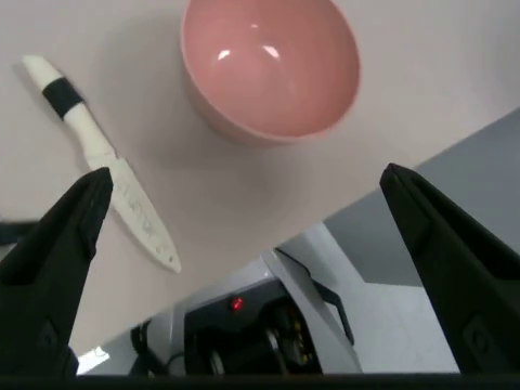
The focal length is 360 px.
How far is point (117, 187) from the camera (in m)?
0.287
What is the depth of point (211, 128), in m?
0.330
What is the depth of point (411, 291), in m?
1.223
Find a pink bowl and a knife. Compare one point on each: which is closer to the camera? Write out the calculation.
Pink bowl: pixel (272, 61), depth ≈ 34.5 cm
Knife: pixel (132, 205), depth ≈ 28.8 cm
Compare the depths: 28.8 < 34.5
Closer: knife
